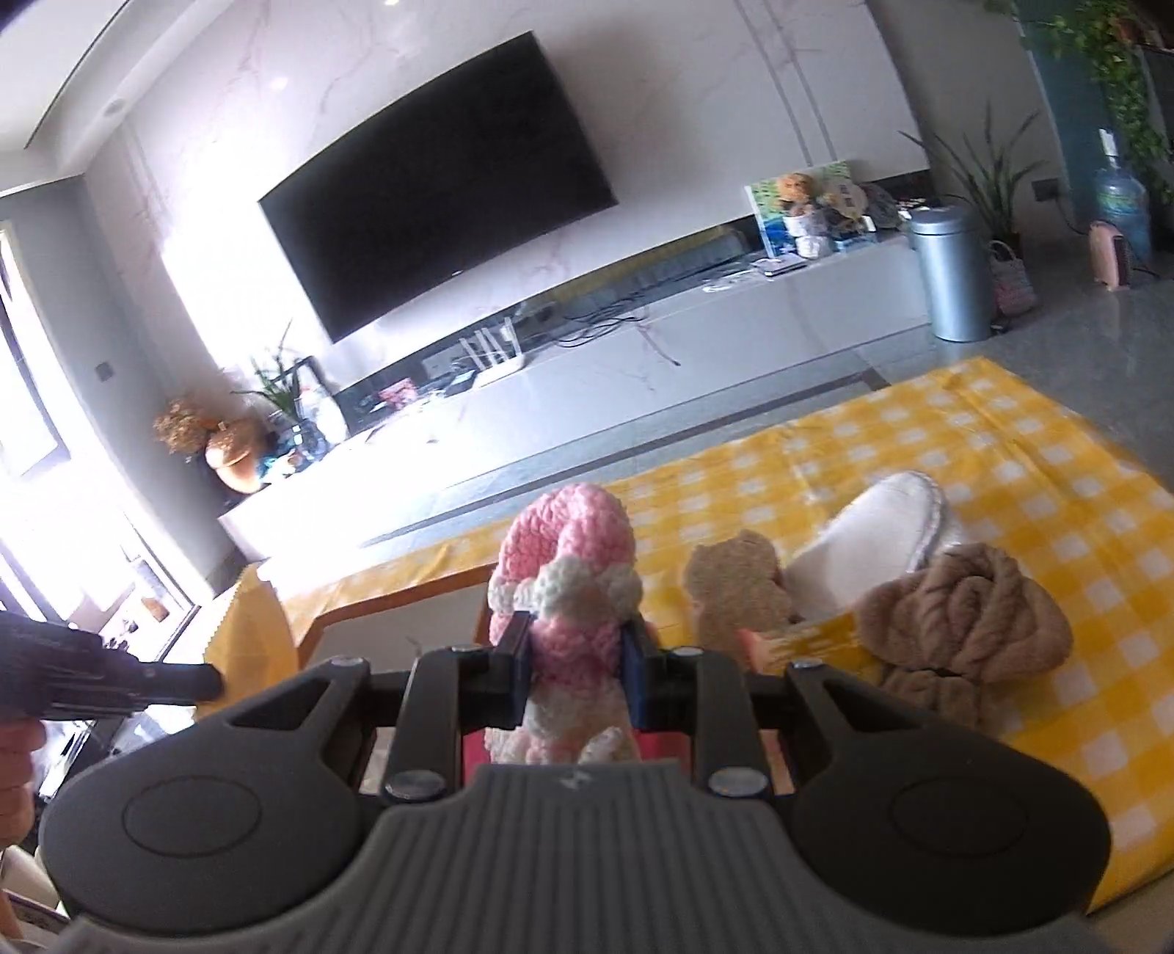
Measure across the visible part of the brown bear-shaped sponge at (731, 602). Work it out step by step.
Real size ~ 6.5 cm
Edge pixels: (694, 614), (781, 587)
Apparent size = sqrt((781 - 694)**2 + (614 - 587)**2) = 91 px
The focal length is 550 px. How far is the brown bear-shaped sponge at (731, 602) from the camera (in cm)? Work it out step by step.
Distance = focal length * real size / apparent size = 550 * 6.5 / 91 = 39.3 cm
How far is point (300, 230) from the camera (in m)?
1.673
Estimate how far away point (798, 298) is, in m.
1.538
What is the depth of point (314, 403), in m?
2.111
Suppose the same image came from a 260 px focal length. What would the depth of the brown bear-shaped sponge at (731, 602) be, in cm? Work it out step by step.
Distance = focal length * real size / apparent size = 260 * 6.5 / 91 = 18.6 cm
